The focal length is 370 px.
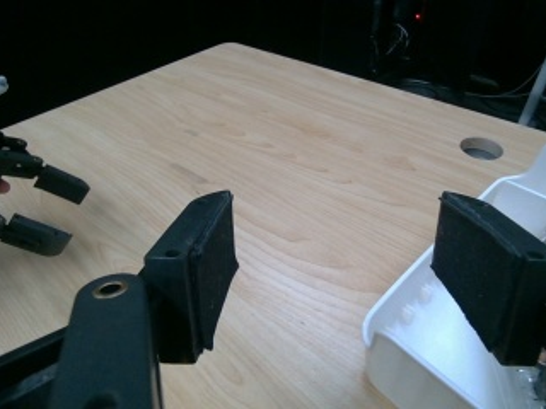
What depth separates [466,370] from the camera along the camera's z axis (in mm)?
242

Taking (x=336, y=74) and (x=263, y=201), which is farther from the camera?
(x=336, y=74)

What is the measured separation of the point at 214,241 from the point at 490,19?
1645 mm

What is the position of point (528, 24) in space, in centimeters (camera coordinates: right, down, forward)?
(112.3, -79.5, 153.4)

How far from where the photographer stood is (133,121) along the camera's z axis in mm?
538

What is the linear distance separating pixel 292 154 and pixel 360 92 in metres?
0.187

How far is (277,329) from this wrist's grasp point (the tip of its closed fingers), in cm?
19.1

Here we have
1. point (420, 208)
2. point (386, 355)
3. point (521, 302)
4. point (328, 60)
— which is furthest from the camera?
point (328, 60)

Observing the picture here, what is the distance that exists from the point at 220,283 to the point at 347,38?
1.658 metres

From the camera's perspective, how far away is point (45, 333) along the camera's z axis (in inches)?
11.74

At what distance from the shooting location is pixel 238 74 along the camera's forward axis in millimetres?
635

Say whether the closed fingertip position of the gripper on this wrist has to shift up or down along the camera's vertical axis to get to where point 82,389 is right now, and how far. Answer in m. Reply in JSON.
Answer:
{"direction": "down", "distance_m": 0.017}

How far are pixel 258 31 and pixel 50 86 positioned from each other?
0.851m

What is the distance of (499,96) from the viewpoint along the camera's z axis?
1.696 m

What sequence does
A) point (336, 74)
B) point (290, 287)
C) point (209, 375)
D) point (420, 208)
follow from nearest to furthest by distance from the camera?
point (209, 375) < point (290, 287) < point (420, 208) < point (336, 74)

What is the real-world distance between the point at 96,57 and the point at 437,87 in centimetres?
151.9

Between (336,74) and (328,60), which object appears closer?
(336,74)

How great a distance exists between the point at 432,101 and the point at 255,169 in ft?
0.948

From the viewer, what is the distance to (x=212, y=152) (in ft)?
1.527

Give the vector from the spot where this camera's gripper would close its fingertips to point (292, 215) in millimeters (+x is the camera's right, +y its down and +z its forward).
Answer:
(2, 4, 259)

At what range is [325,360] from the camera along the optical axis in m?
0.259

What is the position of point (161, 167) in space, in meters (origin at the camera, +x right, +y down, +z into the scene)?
(-0.131, -0.044, 0.452)

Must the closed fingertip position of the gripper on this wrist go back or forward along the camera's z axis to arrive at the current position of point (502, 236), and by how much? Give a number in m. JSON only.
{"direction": "back", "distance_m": 0.038}

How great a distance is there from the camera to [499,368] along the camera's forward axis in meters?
0.240

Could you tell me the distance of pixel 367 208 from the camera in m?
0.368

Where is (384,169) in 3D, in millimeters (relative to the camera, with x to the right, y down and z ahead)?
(127, -40, 412)

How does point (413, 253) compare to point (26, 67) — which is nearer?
point (413, 253)
